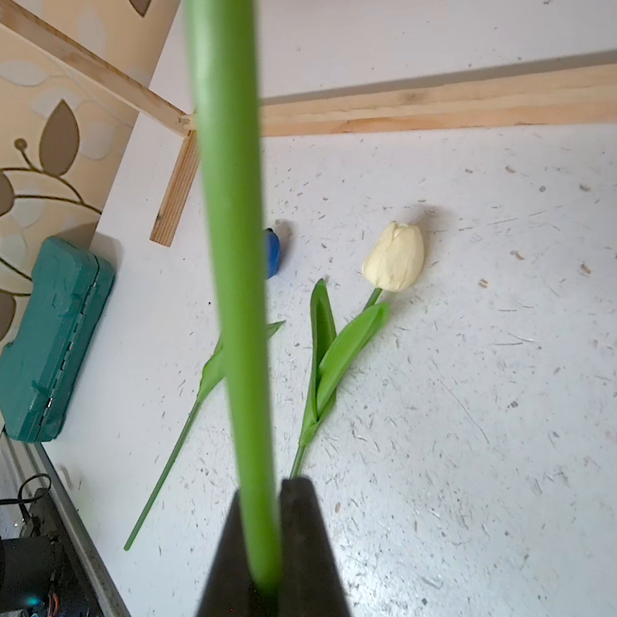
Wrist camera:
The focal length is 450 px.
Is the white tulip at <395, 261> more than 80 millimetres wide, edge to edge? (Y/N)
N

